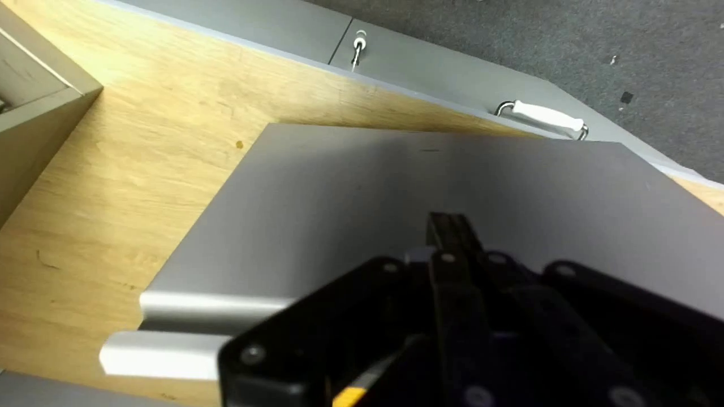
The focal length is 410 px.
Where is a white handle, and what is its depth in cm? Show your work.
Location: (549, 116)
Endpoints: (512, 105), (583, 127)
Span in the image = sqrt((583 - 512)**2 + (127 - 105)**2) = 74 px
Real span ~ 10.3 cm
Depth = focal length * real span / span in the image = 410 * 10.3 / 74 = 57.1 cm
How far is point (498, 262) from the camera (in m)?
0.126
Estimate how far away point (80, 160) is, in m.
0.524
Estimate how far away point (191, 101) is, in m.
0.484
